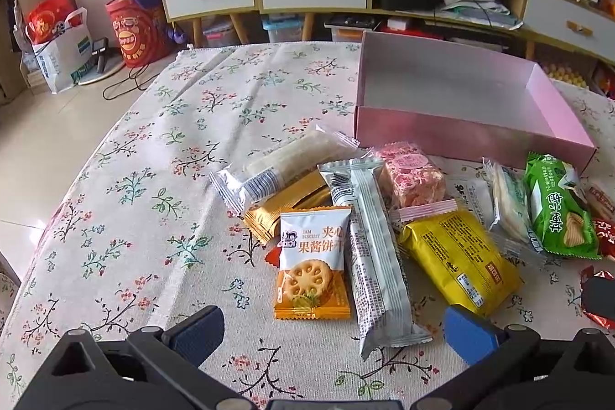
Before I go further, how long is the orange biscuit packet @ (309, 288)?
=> I'd say 7.1 cm.
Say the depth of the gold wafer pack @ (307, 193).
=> It's roughly 25.4 cm from the lens.
